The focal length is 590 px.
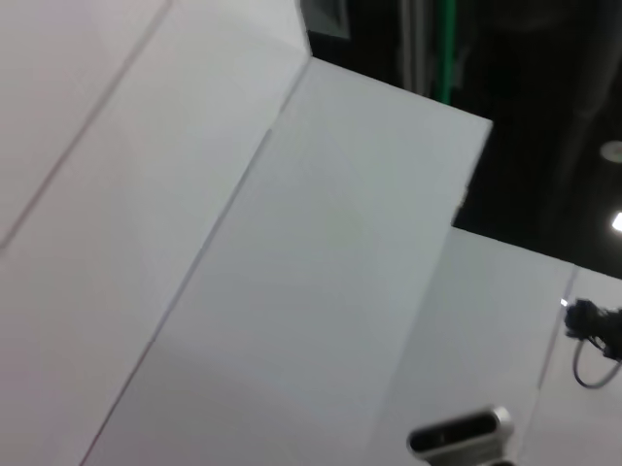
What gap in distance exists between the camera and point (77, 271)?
797mm

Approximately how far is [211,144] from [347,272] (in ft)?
1.05

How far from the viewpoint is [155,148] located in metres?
0.86

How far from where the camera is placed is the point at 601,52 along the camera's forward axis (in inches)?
109.84

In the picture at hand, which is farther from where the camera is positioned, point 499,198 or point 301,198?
point 499,198

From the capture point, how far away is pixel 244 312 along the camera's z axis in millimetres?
1003

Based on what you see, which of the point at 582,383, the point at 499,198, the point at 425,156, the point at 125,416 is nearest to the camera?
the point at 125,416

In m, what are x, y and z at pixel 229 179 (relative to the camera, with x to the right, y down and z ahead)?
(-0.137, -0.104, 1.083)

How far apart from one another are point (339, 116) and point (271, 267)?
332mm

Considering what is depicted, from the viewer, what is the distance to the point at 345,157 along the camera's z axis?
1.11 m

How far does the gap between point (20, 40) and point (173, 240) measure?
1.445ft

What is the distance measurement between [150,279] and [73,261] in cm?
19.0

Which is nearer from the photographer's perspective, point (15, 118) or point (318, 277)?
point (15, 118)

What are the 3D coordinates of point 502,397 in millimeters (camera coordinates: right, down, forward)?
(546, 447, 1646)

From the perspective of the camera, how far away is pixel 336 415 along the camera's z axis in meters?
0.95

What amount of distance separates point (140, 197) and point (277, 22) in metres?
0.43

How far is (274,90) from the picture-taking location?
1139mm

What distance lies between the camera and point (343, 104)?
1155mm

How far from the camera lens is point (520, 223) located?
10.729 feet

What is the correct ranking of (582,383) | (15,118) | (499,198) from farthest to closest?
(499,198), (582,383), (15,118)

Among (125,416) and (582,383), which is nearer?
(125,416)

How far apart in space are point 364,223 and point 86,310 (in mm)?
488

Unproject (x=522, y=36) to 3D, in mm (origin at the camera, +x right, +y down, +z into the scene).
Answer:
(1080, -994, 2970)
